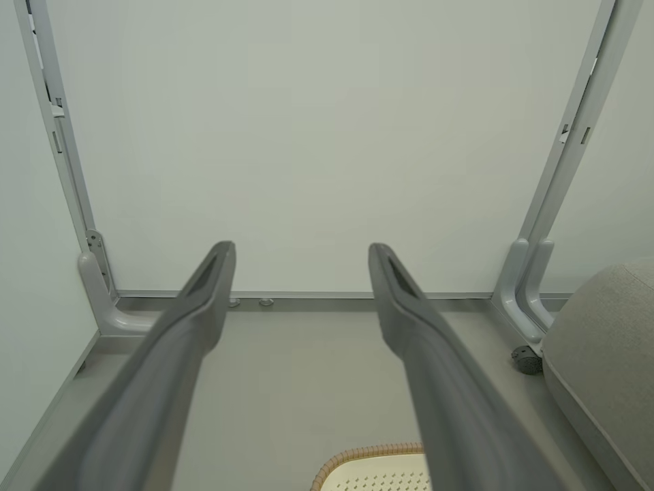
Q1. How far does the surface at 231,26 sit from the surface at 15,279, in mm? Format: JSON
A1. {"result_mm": 502}

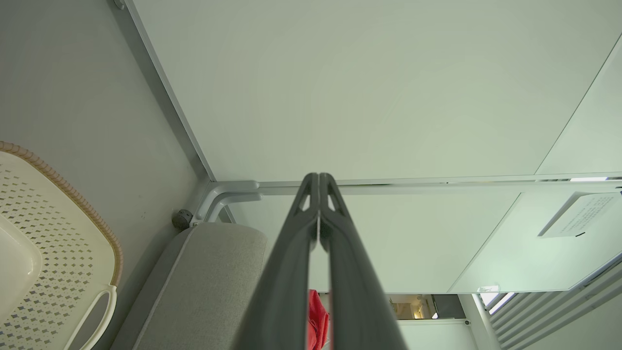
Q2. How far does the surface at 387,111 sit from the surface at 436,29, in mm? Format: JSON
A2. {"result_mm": 222}

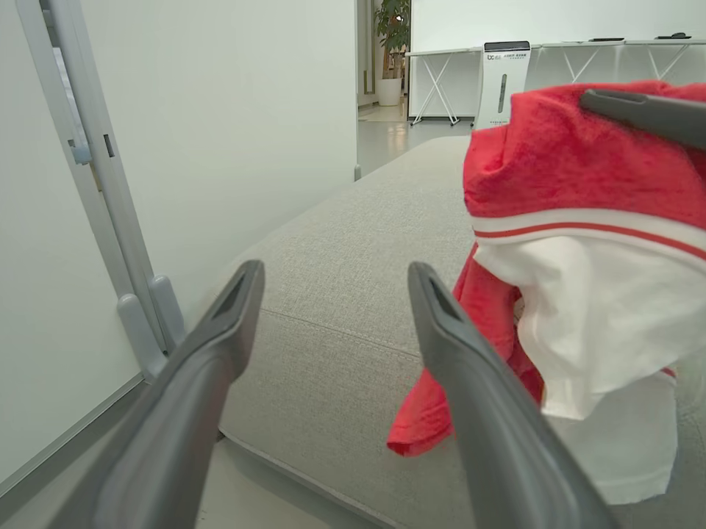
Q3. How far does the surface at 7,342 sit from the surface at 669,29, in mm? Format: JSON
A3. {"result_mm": 4306}

